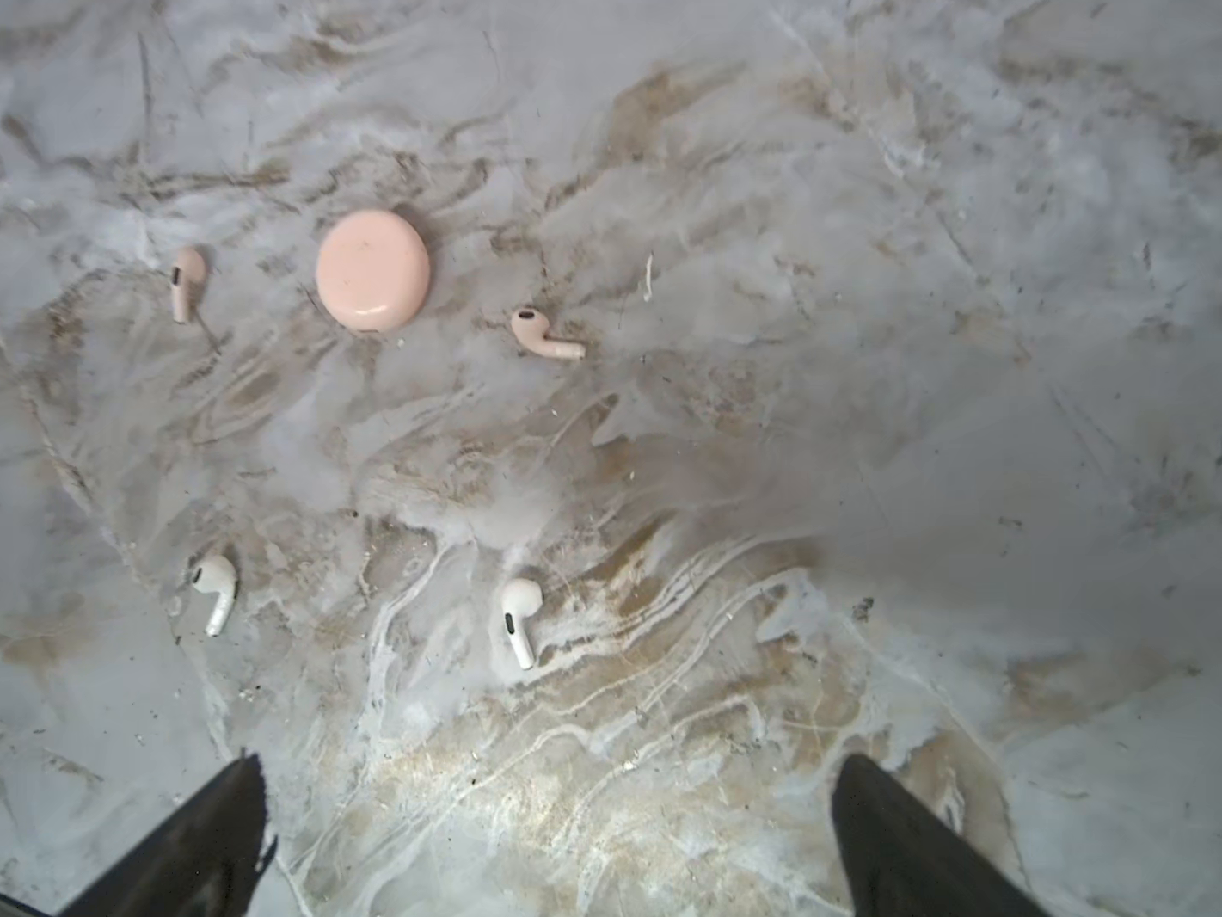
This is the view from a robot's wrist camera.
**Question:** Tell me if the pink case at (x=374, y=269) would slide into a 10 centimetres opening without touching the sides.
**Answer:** yes

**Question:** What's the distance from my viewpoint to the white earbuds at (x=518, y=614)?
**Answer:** about 23 centimetres

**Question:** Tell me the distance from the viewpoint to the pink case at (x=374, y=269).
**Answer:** about 24 centimetres

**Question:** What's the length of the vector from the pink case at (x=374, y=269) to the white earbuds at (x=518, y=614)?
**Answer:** about 15 centimetres

